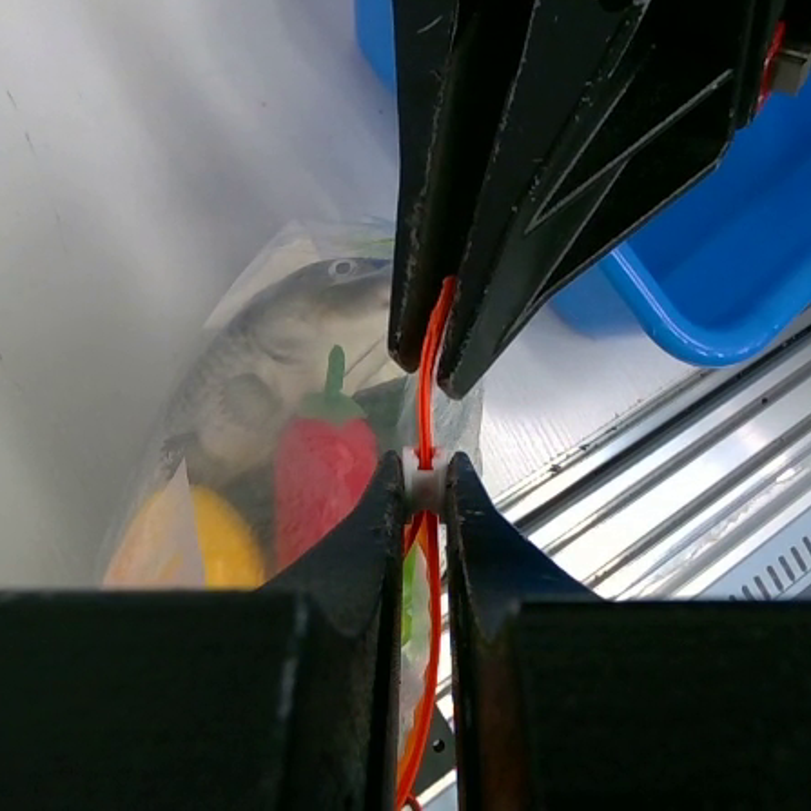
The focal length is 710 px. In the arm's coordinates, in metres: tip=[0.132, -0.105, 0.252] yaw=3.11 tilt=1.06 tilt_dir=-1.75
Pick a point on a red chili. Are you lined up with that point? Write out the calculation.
Red chili: at (327, 449)
Spot straight below the gripper: (365, 478)
Error right in the image: about -0.012 m
Error up in the image: about 0.011 m
Image right, in the arm's axes = (cos(yaw), sin(yaw)) = (cos(3.11), sin(3.11)) = (-1.000, 0.032)
Image up, in the arm's axes = (-sin(yaw), cos(yaw)) = (-0.032, -1.000)
Move = error right * image right + error up * image up = -0.012 * (-1.000, 0.032) + 0.011 * (-0.032, -1.000) = (0.012, -0.011) m
New position = tip + move = (0.132, -0.105) + (0.012, -0.011) = (0.144, -0.116) m
Distance to move = sqrt(0.012^2 + (-0.011)^2) = 0.016 m
Lined up (within 0.02 m)? 0.016 < 0.02, so yes
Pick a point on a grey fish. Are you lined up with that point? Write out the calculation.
Grey fish: at (231, 407)
Spot straight below the gripper: (365, 478)
Error right in the image: about -0.046 m
Error up in the image: about 0.028 m
Image right, in the arm's axes = (cos(yaw), sin(yaw)) = (cos(3.11), sin(3.11)) = (-1.000, 0.032)
Image up, in the arm's axes = (-sin(yaw), cos(yaw)) = (-0.032, -1.000)
Move = error right * image right + error up * image up = -0.046 * (-1.000, 0.032) + 0.028 * (-0.032, -1.000) = (0.045, -0.029) m
New position = tip + move = (0.132, -0.105) + (0.045, -0.029) = (0.177, -0.134) m
Distance to move = sqrt(0.045^2 + (-0.029)^2) = 0.054 m
Lined up (within 0.02 m)? 0.054 >= 0.02, so no
